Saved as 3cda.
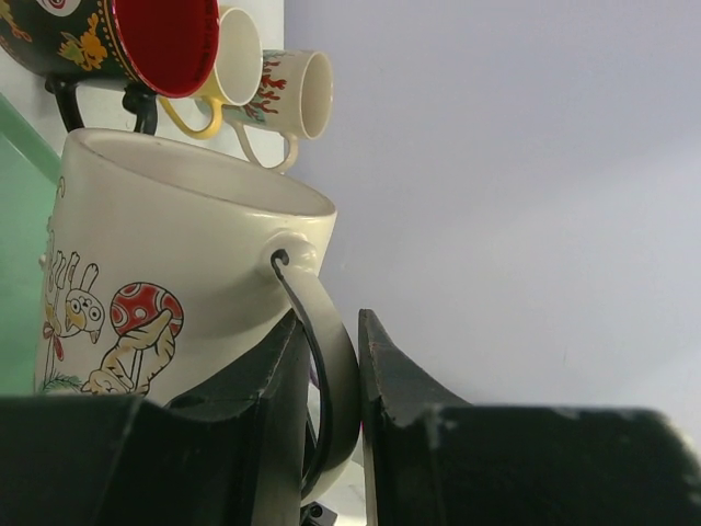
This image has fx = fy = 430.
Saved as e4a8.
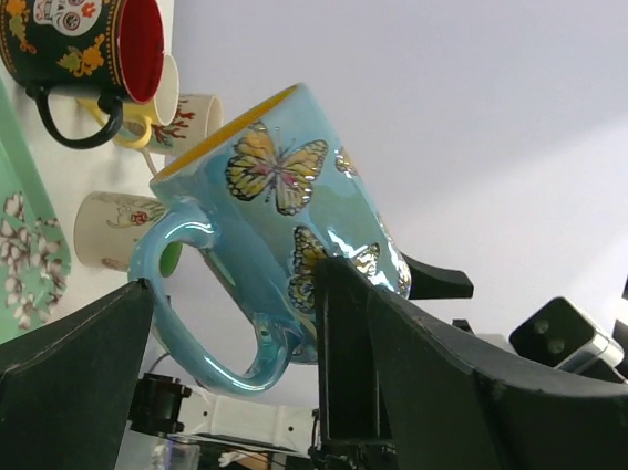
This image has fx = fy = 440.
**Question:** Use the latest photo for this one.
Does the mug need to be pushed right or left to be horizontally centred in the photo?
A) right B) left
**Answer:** A

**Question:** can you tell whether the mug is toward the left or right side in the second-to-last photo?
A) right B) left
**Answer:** B

